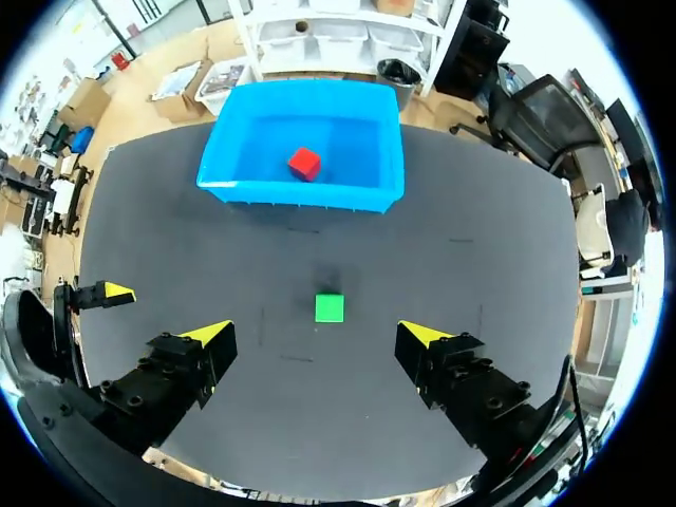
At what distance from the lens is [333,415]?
23.2 centimetres

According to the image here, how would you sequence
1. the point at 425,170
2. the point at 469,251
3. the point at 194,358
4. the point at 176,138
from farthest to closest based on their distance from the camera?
the point at 176,138 → the point at 425,170 → the point at 469,251 → the point at 194,358

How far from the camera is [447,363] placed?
0.209ft

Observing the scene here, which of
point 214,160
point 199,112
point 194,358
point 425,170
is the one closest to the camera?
point 194,358

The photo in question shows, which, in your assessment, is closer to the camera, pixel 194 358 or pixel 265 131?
pixel 194 358

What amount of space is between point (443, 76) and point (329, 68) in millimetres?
776

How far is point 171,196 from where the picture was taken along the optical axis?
11.39 inches

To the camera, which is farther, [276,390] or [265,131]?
[265,131]

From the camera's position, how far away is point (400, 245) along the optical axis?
0.870 ft

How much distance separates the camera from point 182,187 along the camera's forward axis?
0.29 m

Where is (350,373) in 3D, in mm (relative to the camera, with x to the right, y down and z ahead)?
(31, 156, 242)

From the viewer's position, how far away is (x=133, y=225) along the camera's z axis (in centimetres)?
28.1

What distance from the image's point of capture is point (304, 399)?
238 mm

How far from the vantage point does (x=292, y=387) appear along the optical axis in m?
0.24

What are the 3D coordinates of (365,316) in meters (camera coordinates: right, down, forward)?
(0.048, 0.083, 0.253)

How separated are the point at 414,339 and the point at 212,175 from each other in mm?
266

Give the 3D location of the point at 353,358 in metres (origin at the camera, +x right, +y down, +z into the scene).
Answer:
(0.034, 0.136, 0.245)

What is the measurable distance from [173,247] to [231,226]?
104mm

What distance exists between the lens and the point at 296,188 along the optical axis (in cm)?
20.7

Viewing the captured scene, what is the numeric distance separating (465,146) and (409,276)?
0.787 ft

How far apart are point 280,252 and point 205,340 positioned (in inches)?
7.90

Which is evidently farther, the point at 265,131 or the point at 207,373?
the point at 265,131

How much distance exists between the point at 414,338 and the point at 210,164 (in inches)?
10.55
